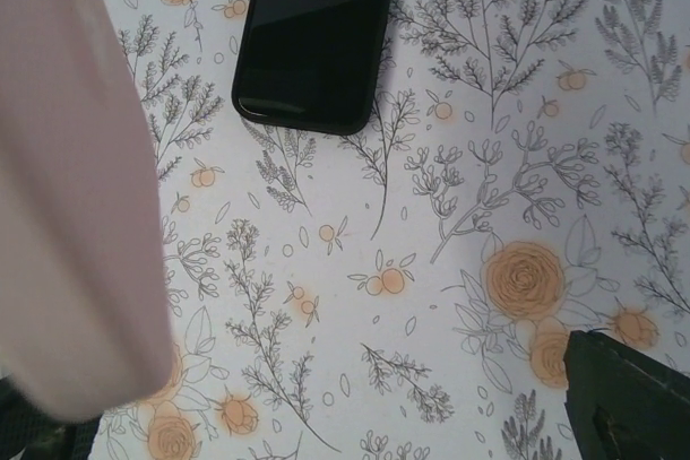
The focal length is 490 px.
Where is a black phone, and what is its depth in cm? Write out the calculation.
Position in the image: (317, 16)
Endpoints: (249, 5), (384, 29)
Span in pixels = √((384 − 249)² + (29 − 5)²) = 137 px
Physical span ≈ 7.6 cm
Depth = focal length × physical span / span in pixels = 490 × 7.6 / 137 = 27.2 cm
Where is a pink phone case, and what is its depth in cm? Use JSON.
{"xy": [0, 172], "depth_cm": 3.1}
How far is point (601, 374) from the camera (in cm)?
8.2
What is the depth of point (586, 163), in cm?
24.6
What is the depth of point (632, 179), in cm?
24.2
